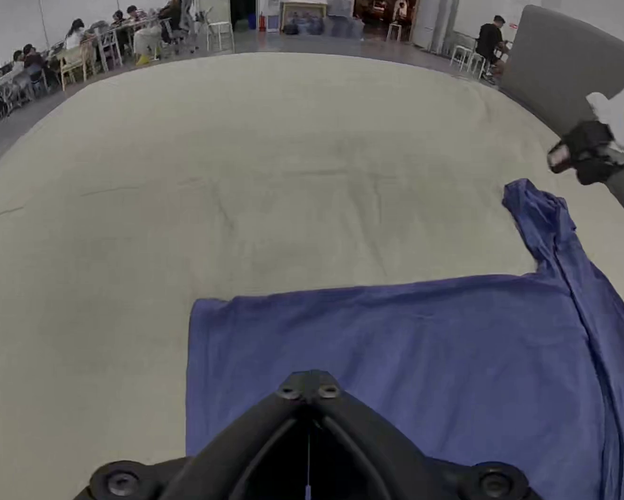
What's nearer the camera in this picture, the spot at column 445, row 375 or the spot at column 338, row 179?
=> the spot at column 445, row 375
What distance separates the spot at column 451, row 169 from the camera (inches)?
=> 15.0 inches
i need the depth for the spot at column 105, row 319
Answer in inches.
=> 7.7 inches
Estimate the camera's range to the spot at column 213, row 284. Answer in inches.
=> 9.0 inches
